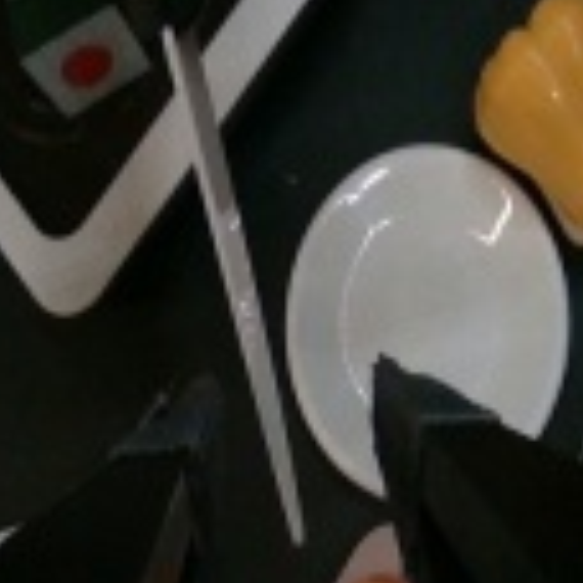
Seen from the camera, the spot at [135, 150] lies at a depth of 30.5 centimetres.
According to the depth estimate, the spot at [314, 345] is 30.1 centimetres from the camera.
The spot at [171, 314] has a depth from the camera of 32.0 centimetres.
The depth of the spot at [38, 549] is 8.8 centimetres.
